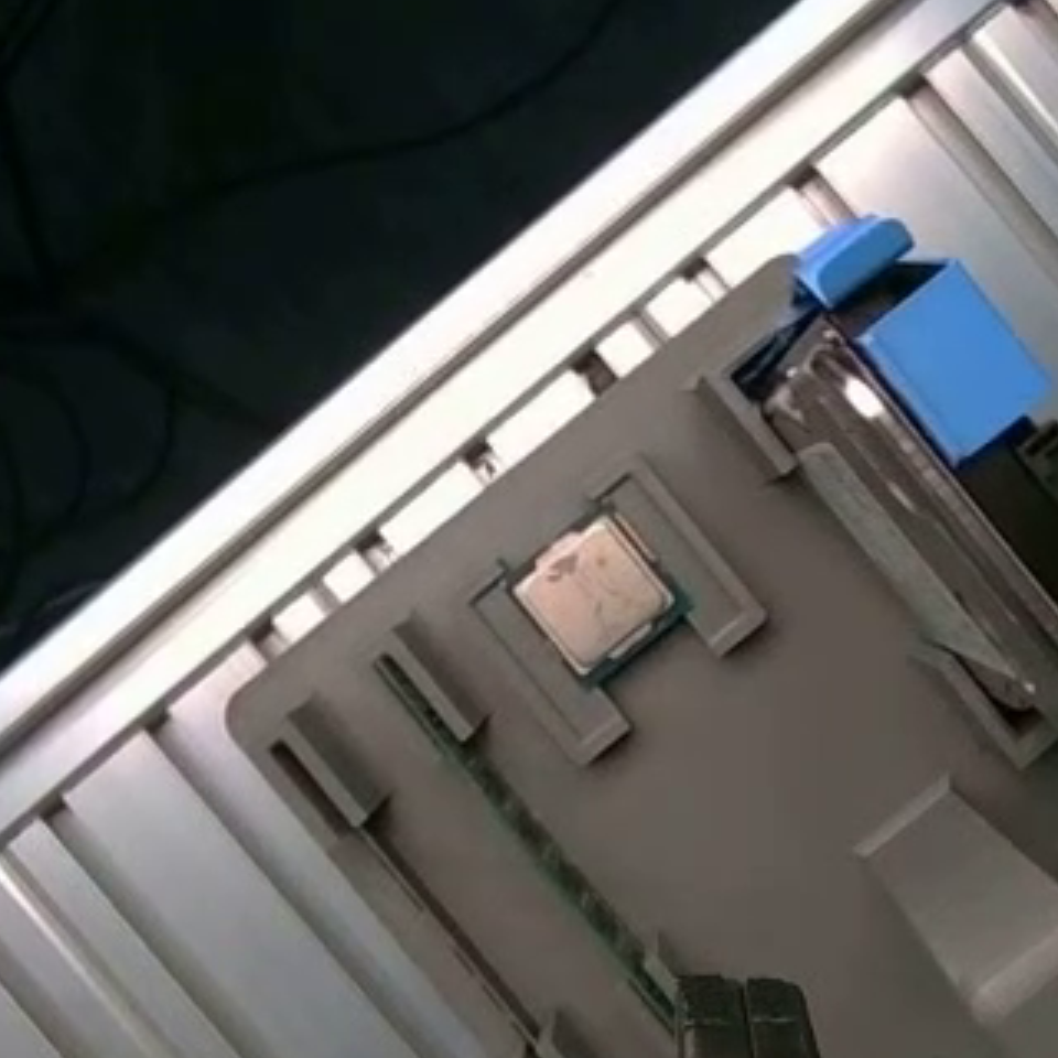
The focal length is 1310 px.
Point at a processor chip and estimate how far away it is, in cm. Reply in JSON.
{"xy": [593, 590], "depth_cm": 34.7}
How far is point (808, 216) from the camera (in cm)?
36.5
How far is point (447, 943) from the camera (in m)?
0.348
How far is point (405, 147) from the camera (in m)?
1.159
